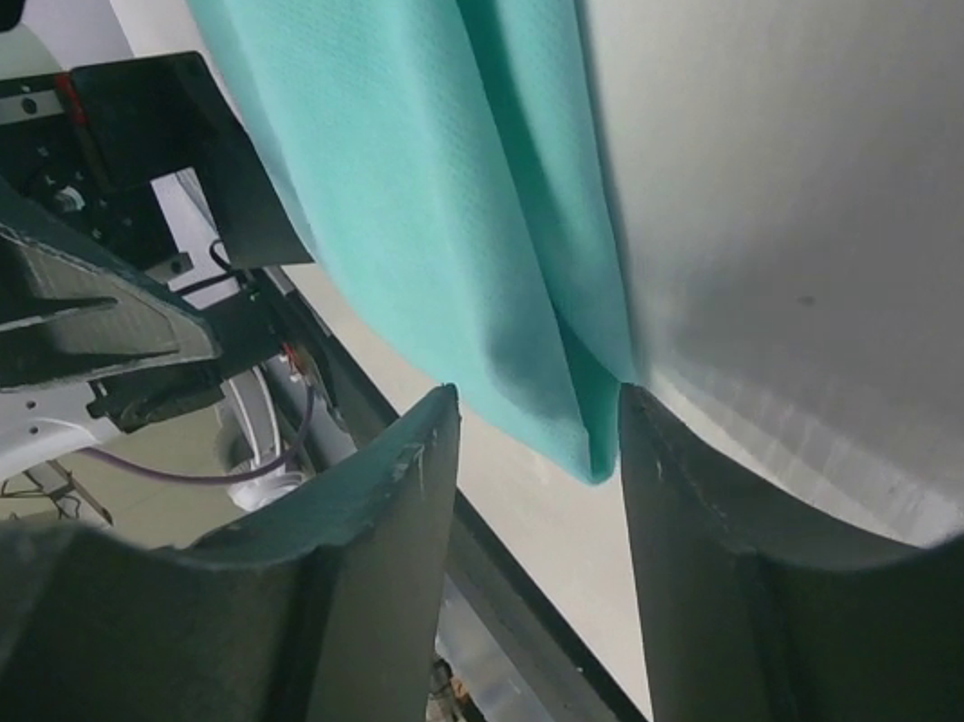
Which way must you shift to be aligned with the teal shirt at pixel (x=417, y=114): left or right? left
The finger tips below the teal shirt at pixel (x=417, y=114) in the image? yes
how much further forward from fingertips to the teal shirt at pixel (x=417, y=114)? around 3.8 cm
